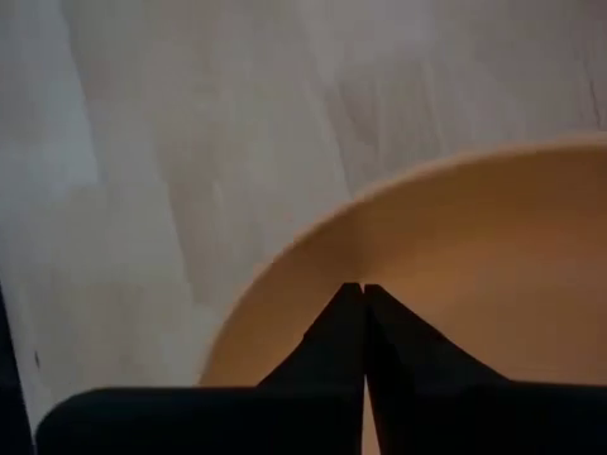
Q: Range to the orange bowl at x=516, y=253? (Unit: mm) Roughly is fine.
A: 117
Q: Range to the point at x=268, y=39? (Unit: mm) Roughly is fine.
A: 159
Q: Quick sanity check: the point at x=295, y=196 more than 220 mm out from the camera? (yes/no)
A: No.
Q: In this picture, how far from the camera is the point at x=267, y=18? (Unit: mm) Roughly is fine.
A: 159
